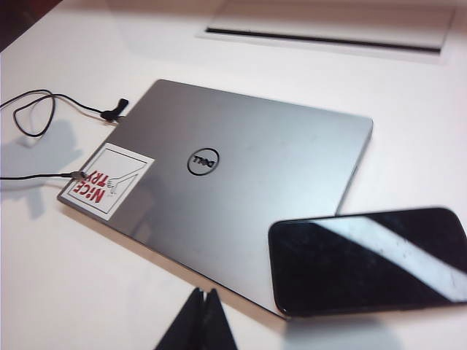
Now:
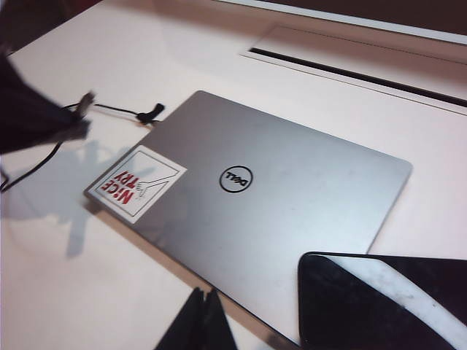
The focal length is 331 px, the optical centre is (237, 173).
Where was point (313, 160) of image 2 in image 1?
[276, 131]
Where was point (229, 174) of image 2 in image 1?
[196, 158]
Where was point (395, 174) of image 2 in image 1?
[356, 132]
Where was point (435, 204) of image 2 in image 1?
[400, 155]
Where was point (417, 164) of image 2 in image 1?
[378, 119]
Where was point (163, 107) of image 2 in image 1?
[127, 102]
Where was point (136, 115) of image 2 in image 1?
[101, 113]
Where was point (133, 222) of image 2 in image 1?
[107, 219]
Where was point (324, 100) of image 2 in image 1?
[284, 69]
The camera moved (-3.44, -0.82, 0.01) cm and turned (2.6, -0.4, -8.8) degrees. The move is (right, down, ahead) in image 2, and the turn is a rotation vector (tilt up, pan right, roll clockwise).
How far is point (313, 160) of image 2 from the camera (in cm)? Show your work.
Match in image 1: (276, 131)
Lens distortion: small
Without the rotation = (276, 131) rotated by (-2.6, 0.4, 8.8) degrees = (283, 153)
Parallax in x = 283 - 313 = -30 px
Pixels from centre = 283 - 237 = 46 px
Depth = (focal length × move right - pixels from centre × move ahead) / parallax = (331 × (-3.44) - 46 × 0.01) / (-30) = (-1138.64 - 0.46) / (-30) = -1139.1 / (-30) = 38.0 cm
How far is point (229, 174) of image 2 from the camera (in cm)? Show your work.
Match in image 1: (196, 158)
Lens distortion: small
Without the rotation = (196, 158) rotated by (-2.6, 0.4, 8.8) degrees = (200, 167)
Parallax in x = 200 - 229 = -29 px
Pixels from centre = 200 - 237 = -37 px
Depth = (focal length × move right - pixels from centre × move ahead) / parallax = (331 × (-3.44) - (-37) × 0.01) / (-29) = (-1138.64 - (-0.37)) / (-29) = -1138.27 / (-29) = 39.3 cm
